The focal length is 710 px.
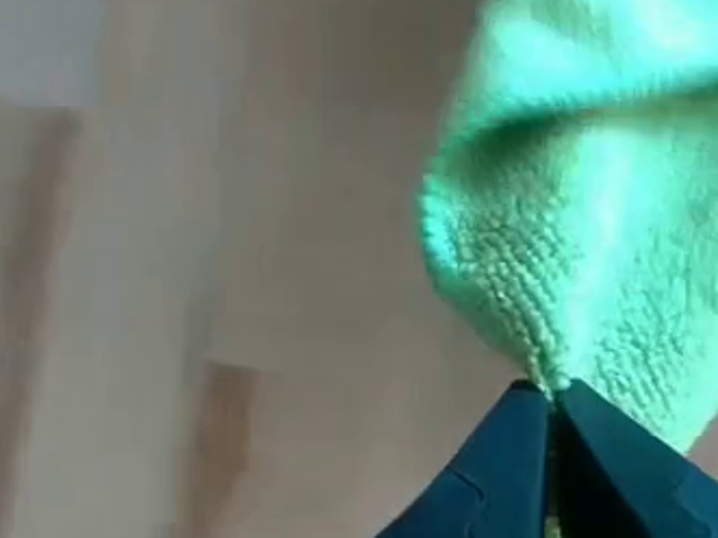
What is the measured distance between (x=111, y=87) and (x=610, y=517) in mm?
162

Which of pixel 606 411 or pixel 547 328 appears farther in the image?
pixel 547 328

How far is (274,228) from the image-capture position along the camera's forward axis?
17.4 centimetres

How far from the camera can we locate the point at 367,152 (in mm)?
171

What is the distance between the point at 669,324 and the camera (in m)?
0.124

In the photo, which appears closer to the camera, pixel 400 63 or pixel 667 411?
pixel 667 411

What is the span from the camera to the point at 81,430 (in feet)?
0.592

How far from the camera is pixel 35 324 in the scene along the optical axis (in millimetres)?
185

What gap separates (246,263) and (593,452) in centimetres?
11.5

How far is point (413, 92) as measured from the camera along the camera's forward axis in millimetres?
170

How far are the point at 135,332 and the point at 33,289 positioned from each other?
0.028m

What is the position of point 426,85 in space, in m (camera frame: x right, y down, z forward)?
(0.017, -0.044, 0.169)

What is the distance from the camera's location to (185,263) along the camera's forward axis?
0.585ft

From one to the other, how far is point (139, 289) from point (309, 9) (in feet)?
0.260

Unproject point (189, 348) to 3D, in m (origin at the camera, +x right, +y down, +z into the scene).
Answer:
(-0.039, 0.019, 0.176)

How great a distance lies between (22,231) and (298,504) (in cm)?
9.5

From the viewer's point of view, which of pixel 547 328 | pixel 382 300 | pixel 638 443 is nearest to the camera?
pixel 638 443

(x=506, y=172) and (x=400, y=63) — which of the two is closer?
(x=506, y=172)

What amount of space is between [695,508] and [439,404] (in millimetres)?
102

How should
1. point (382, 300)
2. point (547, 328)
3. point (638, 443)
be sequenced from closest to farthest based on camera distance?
point (638, 443)
point (547, 328)
point (382, 300)

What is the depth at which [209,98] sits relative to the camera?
0.181 meters

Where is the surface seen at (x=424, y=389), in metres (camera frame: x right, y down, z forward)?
(0.016, 0.028, 0.163)

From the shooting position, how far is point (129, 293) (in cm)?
18.1
